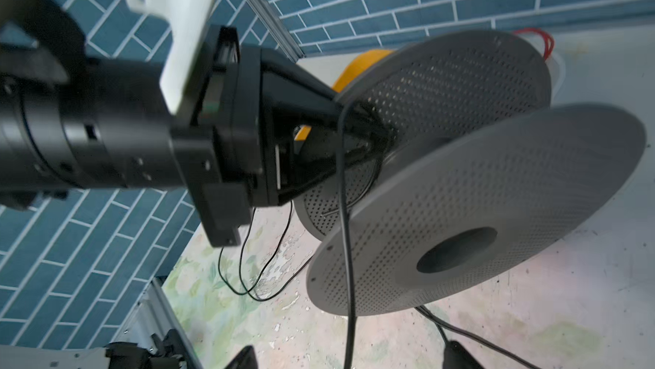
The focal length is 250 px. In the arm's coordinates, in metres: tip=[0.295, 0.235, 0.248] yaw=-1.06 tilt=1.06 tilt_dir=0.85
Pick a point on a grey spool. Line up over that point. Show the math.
Grey spool: at (482, 202)
Where the gripper would land: (455, 358)
Gap right in the image ≈ 0.059 m
Gap up in the image ≈ 0.059 m
Image right, in the arm's axes = (cos(yaw), sin(yaw)) = (cos(-1.06), sin(-1.06)) = (0.489, -0.872)
Image up, in the arm's axes = (-sin(yaw), cos(yaw)) = (0.872, 0.489)
Move = gap right × image right + gap up × image up = 0.059 × (0.489, -0.872) + 0.059 × (0.872, 0.489) = (0.080, -0.023) m
New position = tip + move = (0.295, 0.235) + (0.080, -0.023) = (0.375, 0.212) m
Distance to move = √(0.080² + (-0.023)²) = 0.083 m
Lined up already (within 0.02 m)? 0.083 ≥ 0.02, so no
